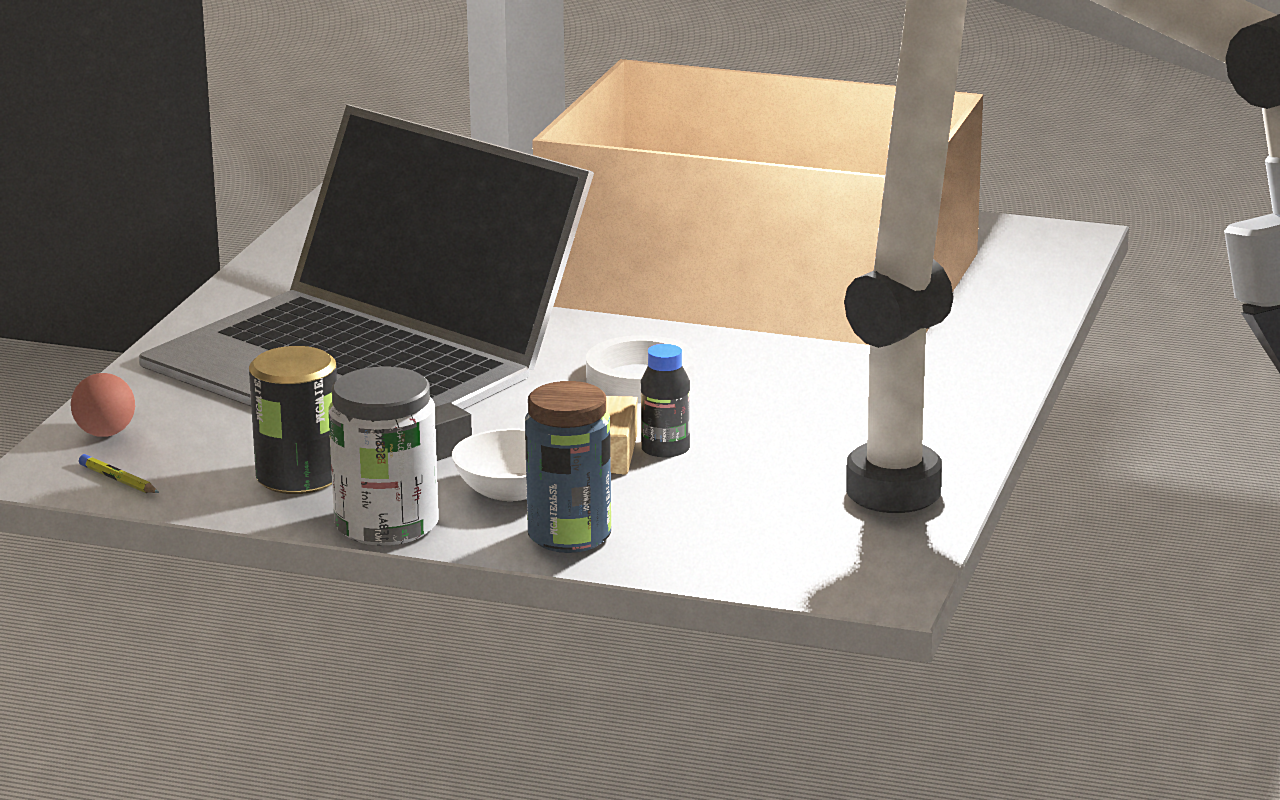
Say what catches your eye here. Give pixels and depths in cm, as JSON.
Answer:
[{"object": "laptop", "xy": [410, 266], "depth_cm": 304.3}]

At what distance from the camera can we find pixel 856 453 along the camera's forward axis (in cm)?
271.5

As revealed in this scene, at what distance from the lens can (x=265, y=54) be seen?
5846mm

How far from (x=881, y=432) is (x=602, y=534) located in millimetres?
253

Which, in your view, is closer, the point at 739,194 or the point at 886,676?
the point at 739,194

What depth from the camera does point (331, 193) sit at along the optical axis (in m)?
3.11

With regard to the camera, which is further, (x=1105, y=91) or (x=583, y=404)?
(x=1105, y=91)

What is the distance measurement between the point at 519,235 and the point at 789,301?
0.27 metres

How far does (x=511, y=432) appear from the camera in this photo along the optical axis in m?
2.76

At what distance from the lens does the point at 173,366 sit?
9.690ft

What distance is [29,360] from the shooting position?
4563mm

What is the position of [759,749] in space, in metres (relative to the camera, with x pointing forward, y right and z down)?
(3.550, 0.133, 0.389)

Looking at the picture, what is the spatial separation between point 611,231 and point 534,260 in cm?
12.4

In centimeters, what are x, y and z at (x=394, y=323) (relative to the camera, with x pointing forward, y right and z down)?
(304.3, -23.4, -7.3)

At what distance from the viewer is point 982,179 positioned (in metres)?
5.21

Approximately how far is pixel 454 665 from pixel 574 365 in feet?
2.76

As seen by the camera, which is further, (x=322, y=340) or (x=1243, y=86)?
(x=322, y=340)

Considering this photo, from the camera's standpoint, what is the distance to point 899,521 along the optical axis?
2674 millimetres
